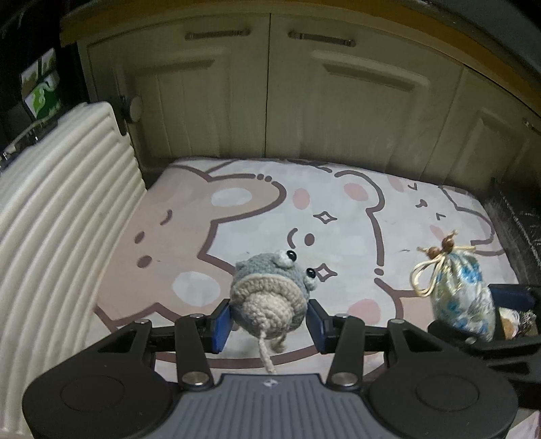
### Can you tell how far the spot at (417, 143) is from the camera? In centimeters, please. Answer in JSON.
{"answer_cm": 40.0}

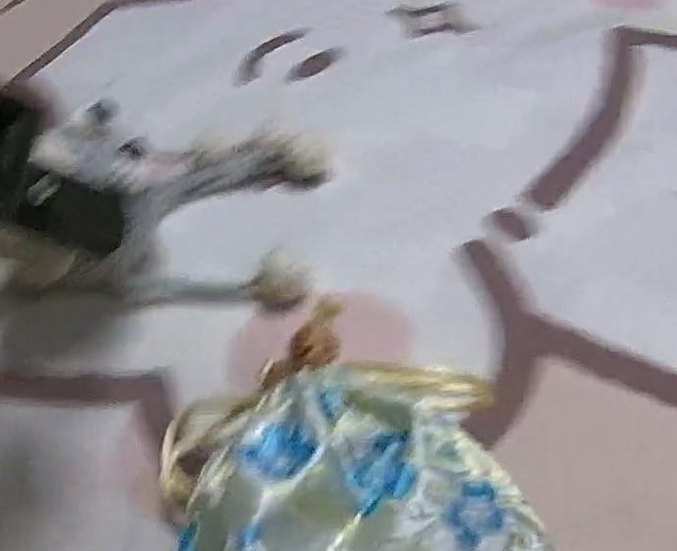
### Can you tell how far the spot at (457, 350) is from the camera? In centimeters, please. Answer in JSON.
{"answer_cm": 21.5}

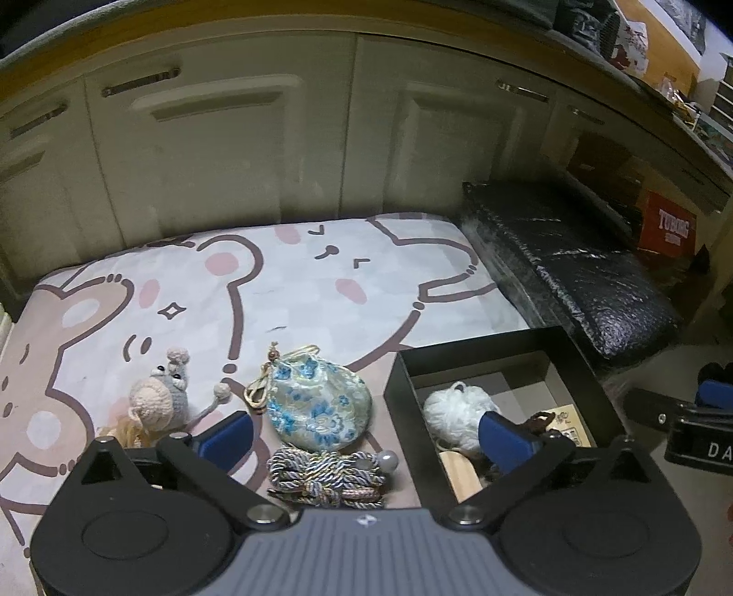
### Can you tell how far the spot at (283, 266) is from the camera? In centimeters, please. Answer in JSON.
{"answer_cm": 41.0}

